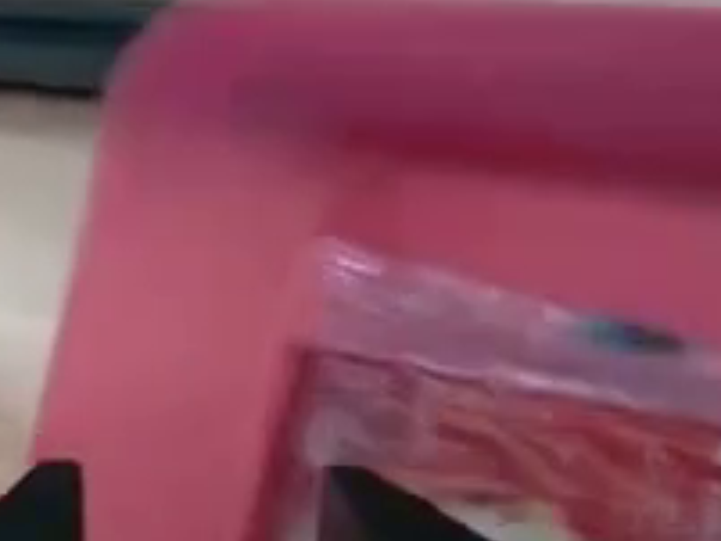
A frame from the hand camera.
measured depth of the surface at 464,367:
212 millimeters
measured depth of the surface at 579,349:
207 millimeters
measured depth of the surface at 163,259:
201 millimeters
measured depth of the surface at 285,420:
224 millimeters
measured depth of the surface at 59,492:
94 millimeters
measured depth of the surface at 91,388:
187 millimeters
